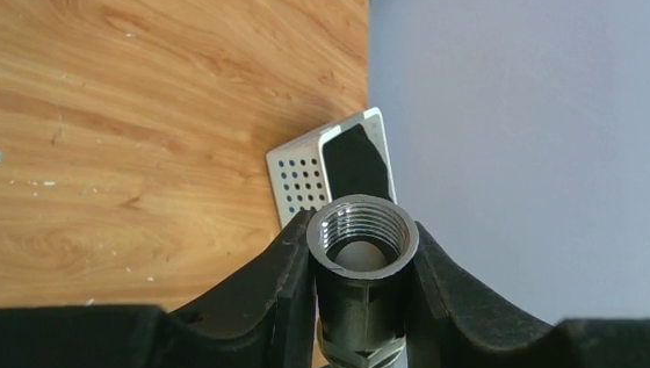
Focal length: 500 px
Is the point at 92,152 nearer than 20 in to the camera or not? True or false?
True.
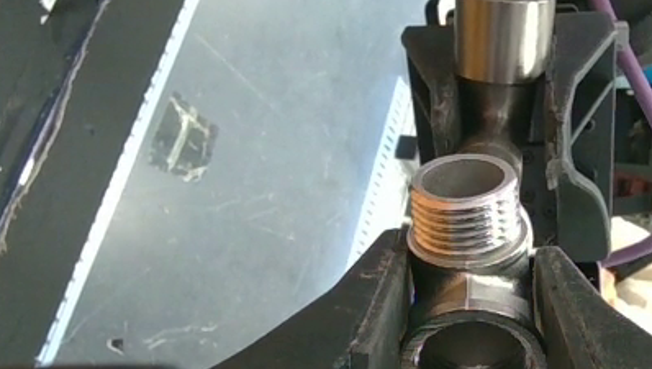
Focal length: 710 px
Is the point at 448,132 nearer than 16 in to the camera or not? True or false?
True.
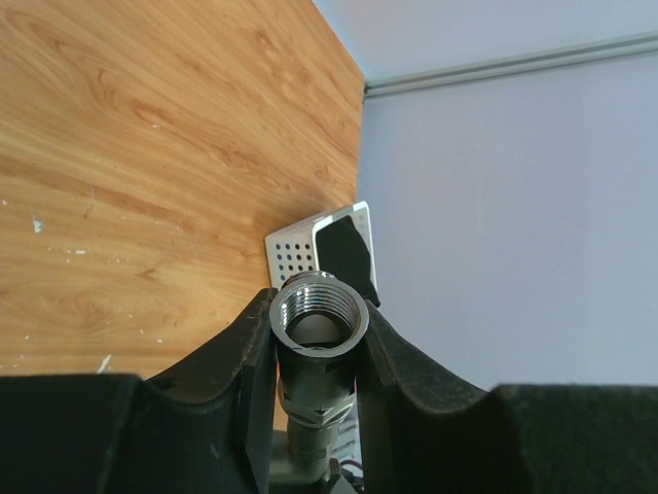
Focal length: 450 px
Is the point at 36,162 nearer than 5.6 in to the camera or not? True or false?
False.
